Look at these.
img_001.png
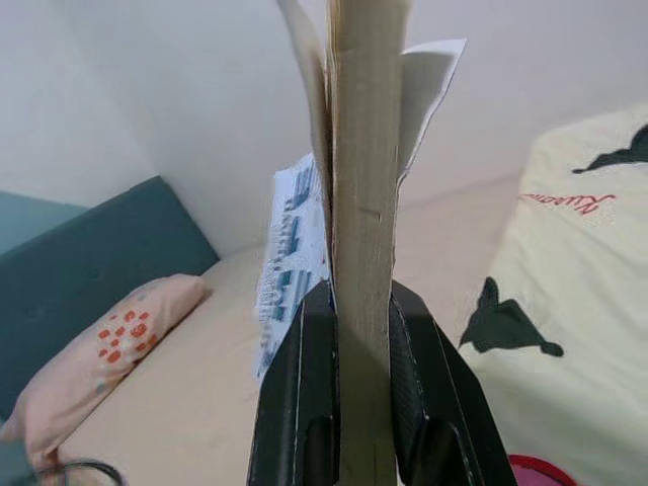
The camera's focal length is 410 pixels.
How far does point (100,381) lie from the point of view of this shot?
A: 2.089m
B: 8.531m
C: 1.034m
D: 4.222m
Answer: C
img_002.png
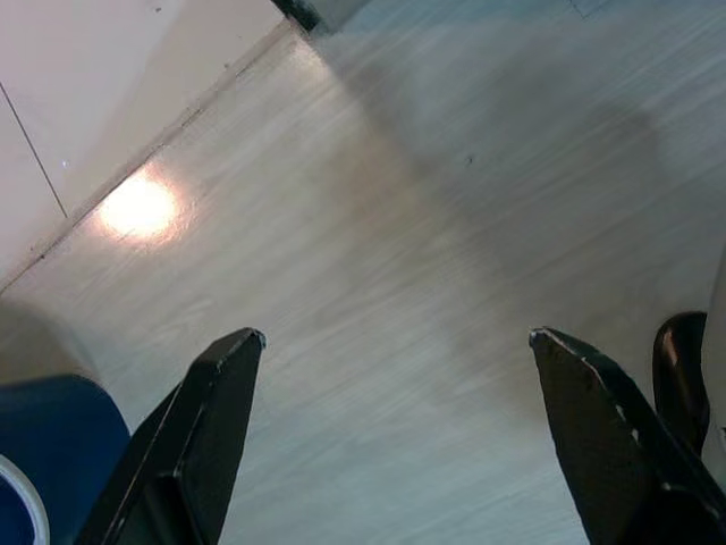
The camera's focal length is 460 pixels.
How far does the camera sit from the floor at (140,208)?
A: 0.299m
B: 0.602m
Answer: B
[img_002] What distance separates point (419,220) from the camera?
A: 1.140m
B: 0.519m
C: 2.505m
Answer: B
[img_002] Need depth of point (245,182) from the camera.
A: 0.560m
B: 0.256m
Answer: A
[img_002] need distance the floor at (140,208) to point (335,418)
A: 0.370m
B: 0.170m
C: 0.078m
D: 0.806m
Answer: A
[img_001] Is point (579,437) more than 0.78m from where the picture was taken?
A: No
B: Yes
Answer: A
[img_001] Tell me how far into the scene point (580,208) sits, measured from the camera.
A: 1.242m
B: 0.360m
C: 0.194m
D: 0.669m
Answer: D
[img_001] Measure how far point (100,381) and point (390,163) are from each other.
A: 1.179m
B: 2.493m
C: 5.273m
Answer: A
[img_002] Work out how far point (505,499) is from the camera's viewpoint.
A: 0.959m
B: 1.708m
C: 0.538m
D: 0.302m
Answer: C
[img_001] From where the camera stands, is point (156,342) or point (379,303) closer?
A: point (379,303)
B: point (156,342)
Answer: A
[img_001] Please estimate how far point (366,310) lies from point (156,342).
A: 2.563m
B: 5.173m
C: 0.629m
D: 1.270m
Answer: D
